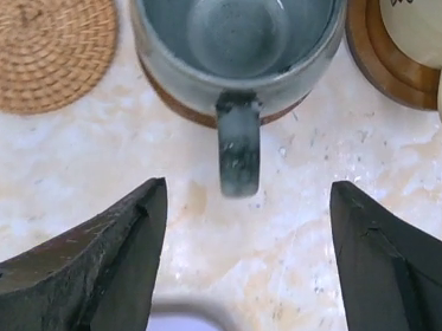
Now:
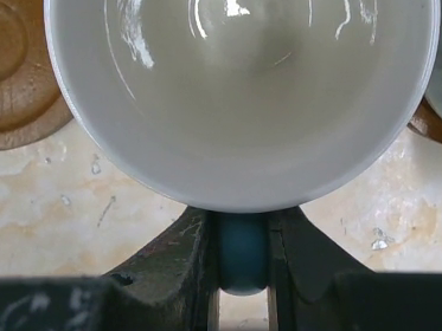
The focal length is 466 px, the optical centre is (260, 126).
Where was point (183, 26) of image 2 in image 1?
out of view
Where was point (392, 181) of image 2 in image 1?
[163, 162]
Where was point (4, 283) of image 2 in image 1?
on the gripper
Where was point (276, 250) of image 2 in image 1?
on the gripper
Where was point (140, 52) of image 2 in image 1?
out of view
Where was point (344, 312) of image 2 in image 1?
on the gripper
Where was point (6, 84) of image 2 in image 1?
out of view
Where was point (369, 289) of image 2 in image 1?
on the gripper
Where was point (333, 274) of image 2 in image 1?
on the gripper
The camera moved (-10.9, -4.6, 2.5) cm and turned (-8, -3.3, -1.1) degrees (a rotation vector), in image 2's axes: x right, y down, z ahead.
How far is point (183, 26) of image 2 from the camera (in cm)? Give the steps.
Match in image 1: out of view, so can't triangulate
Depth ≈ 14.3 cm
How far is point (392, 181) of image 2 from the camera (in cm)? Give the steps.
Match in image 1: (163, 162)
Lens distortion: small
With the camera's turn undone = (163, 162) rotated by (8, 3.3, 1.1) degrees = (191, 95)
Shift in x = 191 - 392 = -201 px
Pixels from centre = 191 - 260 = -69 px
Depth = (focal length * move right - pixels from centre * move ahead) / shift = (466 * (-10.9) - (-69) * 2.5) / (-201) = (-5079.4 - (-172.5)) / (-201) = -4906.9 / (-201) = 24.4 cm
